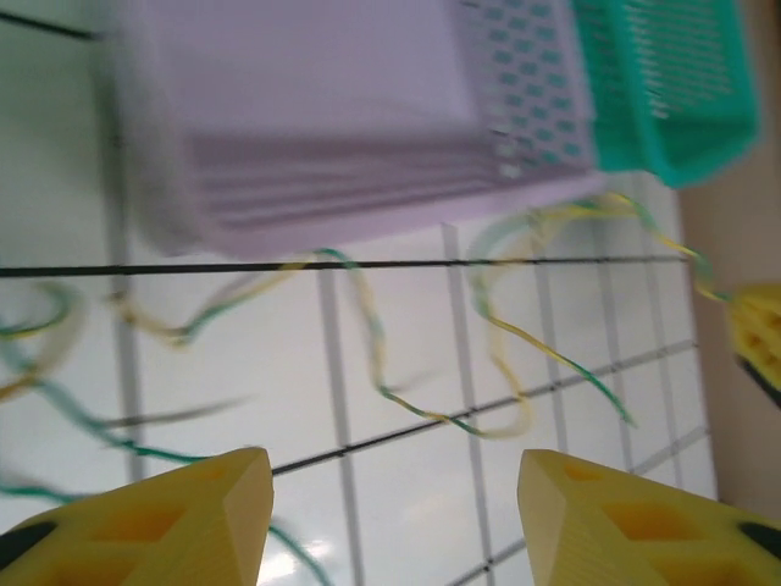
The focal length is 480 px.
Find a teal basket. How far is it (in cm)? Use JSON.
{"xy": [665, 60], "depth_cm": 47.4}
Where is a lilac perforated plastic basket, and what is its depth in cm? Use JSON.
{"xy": [291, 125], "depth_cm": 25.5}
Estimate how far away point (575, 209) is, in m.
0.428
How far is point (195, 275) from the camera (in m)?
0.219
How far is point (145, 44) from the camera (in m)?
0.138
